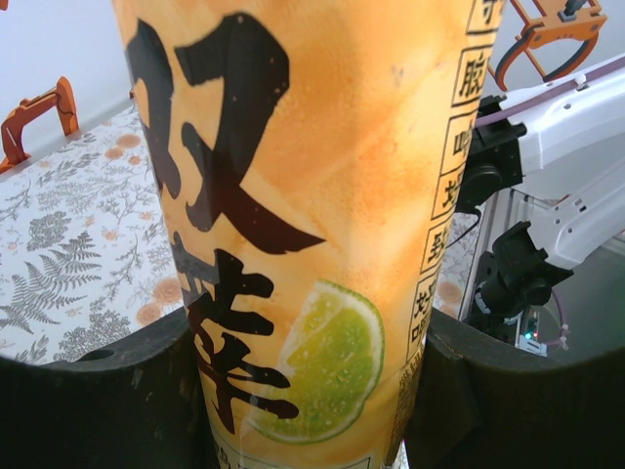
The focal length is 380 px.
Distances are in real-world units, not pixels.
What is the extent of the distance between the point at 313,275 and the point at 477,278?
60.5cm

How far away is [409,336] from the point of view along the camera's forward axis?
80mm

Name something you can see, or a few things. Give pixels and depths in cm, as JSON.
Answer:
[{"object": "lime slice", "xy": [323, 362], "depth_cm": 7.5}]

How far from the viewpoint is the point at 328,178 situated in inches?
2.28

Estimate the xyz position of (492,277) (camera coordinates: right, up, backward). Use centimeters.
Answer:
(26.0, -6.0, -53.8)

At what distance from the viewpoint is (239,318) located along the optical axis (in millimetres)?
73

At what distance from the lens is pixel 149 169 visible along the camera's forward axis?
2.132 ft

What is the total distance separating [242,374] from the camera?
0.260ft

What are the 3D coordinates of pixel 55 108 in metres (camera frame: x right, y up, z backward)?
(-0.440, 0.219, -0.656)

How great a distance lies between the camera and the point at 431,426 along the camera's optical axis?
0.088 m

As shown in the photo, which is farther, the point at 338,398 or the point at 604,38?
the point at 604,38

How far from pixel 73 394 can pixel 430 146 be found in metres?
0.063

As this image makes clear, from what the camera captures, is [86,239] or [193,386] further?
[86,239]

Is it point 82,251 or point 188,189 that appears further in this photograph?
point 82,251

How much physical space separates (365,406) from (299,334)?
0.026m

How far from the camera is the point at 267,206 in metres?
0.061

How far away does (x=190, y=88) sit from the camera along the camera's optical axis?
0.056 meters

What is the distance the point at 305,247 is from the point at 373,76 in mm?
28
